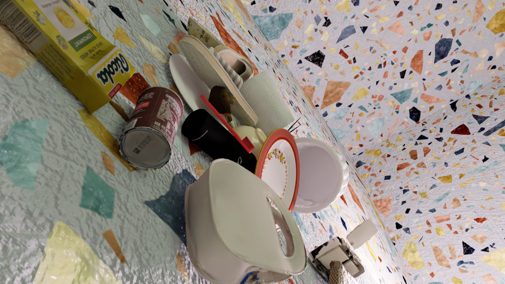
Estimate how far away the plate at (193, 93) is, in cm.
82.5
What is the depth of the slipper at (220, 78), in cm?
84.4
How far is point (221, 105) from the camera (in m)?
0.781
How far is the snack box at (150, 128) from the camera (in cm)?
51.9
